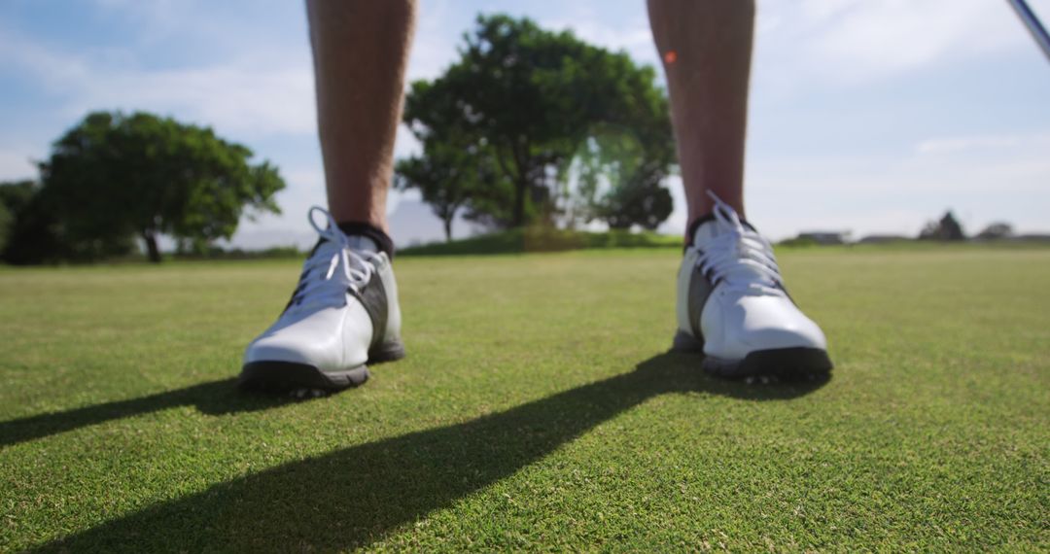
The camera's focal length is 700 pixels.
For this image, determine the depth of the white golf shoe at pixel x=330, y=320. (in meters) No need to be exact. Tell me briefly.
Somewhere near 0.74 m.
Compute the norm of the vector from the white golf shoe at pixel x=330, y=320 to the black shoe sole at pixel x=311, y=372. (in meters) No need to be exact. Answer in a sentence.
It comes to 0.08 m.
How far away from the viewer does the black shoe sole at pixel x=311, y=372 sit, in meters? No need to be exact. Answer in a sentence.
That's 0.67 m.
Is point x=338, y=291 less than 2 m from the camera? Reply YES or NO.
YES
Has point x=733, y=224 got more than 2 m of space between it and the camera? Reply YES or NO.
NO
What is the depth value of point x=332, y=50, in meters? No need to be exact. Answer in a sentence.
Point x=332, y=50 sits about 0.83 m away.
